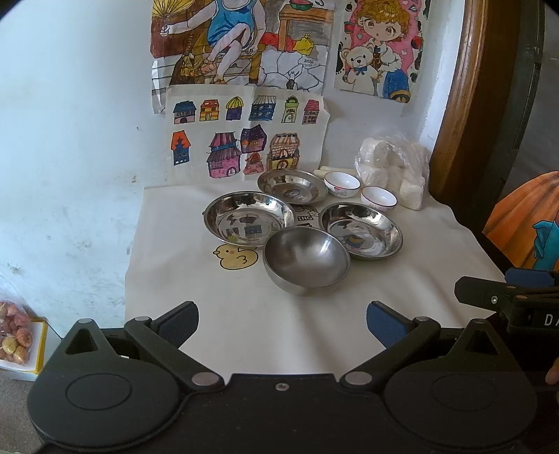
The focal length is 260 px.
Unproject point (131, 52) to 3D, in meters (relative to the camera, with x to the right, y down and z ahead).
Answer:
(-0.298, -0.370, 0.341)

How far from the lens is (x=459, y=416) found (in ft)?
0.124

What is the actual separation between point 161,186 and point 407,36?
2.439ft

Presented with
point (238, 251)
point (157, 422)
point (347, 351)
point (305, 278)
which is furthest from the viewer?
point (238, 251)

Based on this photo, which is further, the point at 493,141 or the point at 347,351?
the point at 493,141

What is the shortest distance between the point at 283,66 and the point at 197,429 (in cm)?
59.3

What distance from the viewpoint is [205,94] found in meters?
0.459

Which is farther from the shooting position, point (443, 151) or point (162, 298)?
point (443, 151)

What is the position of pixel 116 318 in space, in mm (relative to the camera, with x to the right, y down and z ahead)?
(-626, 288, 797)

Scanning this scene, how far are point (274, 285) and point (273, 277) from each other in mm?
50

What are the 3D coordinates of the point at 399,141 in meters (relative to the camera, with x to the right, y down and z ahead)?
(0.293, -0.251, 0.571)

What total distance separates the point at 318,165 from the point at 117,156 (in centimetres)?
50.1

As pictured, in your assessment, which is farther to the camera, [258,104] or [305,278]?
[258,104]

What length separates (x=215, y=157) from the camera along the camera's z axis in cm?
56.4

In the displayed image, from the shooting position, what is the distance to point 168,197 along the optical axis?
530 millimetres

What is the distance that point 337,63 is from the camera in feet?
1.588

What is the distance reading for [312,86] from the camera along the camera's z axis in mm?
514

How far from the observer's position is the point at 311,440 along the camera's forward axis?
1.57 inches

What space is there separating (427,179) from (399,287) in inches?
13.38

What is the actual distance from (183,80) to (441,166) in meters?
0.711

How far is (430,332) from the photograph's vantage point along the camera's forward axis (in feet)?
0.260

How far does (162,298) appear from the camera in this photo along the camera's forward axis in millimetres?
335

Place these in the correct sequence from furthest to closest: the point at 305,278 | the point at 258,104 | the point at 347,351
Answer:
the point at 258,104, the point at 305,278, the point at 347,351
